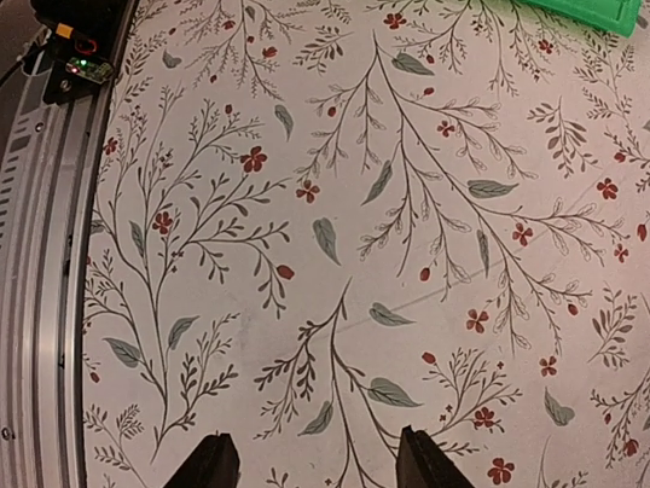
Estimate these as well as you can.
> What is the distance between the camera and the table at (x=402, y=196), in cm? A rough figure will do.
Depth: 26 centimetres.
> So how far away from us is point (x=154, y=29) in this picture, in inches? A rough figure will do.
It's about 13 inches away.
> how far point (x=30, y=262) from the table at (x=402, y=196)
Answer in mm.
Straight line: 294 millimetres.
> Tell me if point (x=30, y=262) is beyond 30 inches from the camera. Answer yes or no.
No
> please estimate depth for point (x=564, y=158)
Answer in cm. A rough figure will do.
Looks like 25 centimetres.
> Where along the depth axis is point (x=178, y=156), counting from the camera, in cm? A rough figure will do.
Approximately 28 centimetres.
